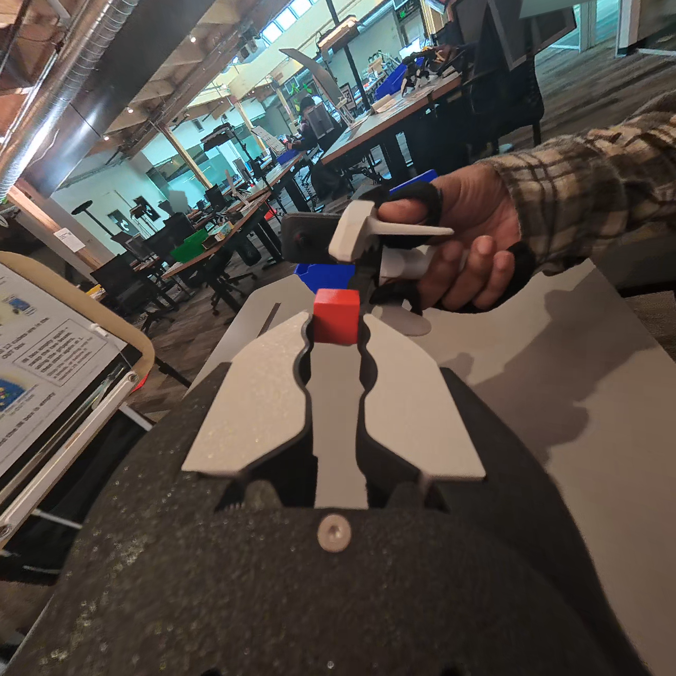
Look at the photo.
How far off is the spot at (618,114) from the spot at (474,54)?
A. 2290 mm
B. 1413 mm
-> B. 1413 mm
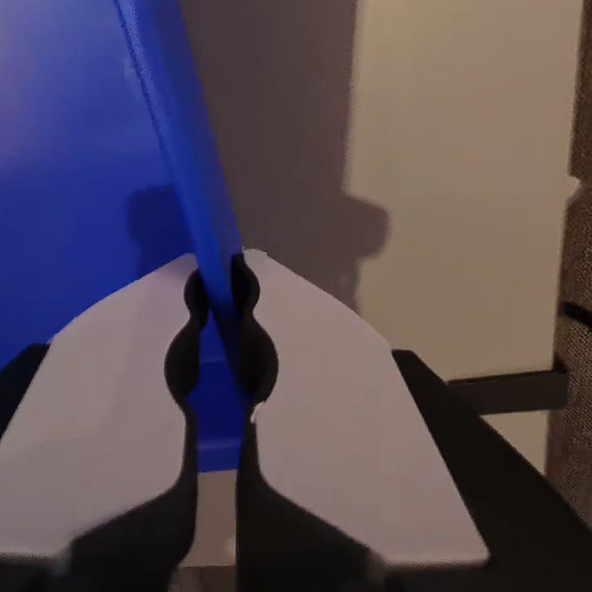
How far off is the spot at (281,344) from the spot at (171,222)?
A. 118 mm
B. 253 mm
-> A. 118 mm
